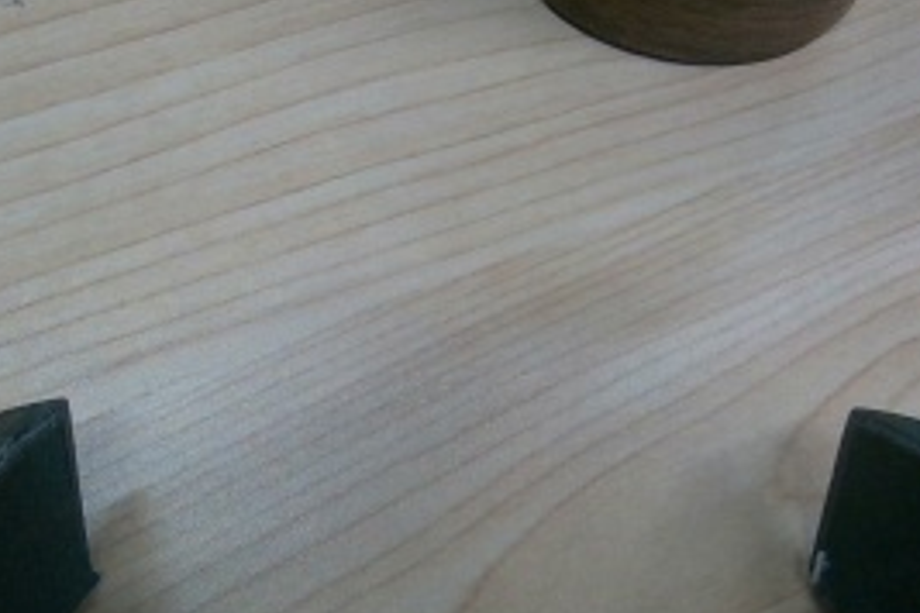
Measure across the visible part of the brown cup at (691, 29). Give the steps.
True span ≈ 4.4 cm
Edge pixels: (580, 29), (828, 29)
Span in the image = 828 − 580 = 248 px
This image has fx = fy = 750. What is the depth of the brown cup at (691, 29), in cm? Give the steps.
Depth = focal length × true span ÷ span in the image = 750 × 4.4 ÷ 248 = 13.3 cm
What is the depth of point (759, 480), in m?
0.10
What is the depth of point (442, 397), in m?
0.10
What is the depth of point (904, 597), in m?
0.07
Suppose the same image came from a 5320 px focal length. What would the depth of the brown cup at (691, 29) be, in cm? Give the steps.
Depth = focal length × true span ÷ span in the image = 5320 × 4.4 ÷ 248 = 94.4 cm
